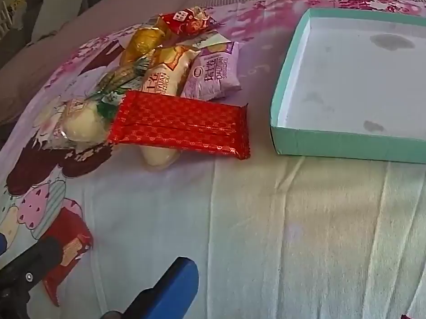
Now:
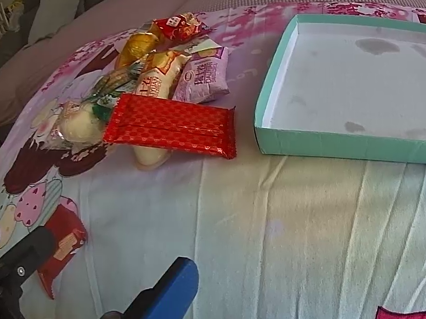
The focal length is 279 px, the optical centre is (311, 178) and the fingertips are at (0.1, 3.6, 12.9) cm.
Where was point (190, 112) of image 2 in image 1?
[200, 110]
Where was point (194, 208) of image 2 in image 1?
[206, 212]
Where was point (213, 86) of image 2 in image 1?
[224, 82]
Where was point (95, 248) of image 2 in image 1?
[101, 253]
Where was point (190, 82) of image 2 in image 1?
[199, 78]
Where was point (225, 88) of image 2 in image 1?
[237, 85]
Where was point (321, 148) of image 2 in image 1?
[340, 149]
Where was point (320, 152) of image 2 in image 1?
[338, 153]
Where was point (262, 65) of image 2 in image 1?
[274, 61]
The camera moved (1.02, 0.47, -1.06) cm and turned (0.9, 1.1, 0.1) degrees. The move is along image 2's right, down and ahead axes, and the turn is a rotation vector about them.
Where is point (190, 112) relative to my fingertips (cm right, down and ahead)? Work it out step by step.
Same point in image 1: (200, 110)
Lens distortion: too large to triangulate
Depth by eye: about 23.6 cm
Right of the camera: about -11.2 cm
Down from the camera: about -6.1 cm
From the fingertips = (right, down, depth) - fingertips = (-11.2, -6.1, 23.6) - (0.1, 3.6, 12.9) = (-11.3, -9.7, 10.7) cm
Would the fingertips close on that exact spot? no
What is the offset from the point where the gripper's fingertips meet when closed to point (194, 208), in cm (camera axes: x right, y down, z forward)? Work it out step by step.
Same point in image 1: (206, 212)
Lens distortion: small
With the camera's turn undone = (206, 212) rotated by (-0.9, -1.1, -0.1) degrees = (200, 217)
Disparity in y = 217 - 208 = 9 px, too small to triangulate
Depth by eye: about 20.5 cm
Right of the camera: about -9.3 cm
Down from the camera: about 2.3 cm
From the fingertips = (right, down, depth) - fingertips = (-9.3, 2.3, 20.5) - (0.1, 3.6, 12.9) = (-9.4, -1.3, 7.6) cm
Would the fingertips close on that exact spot? no
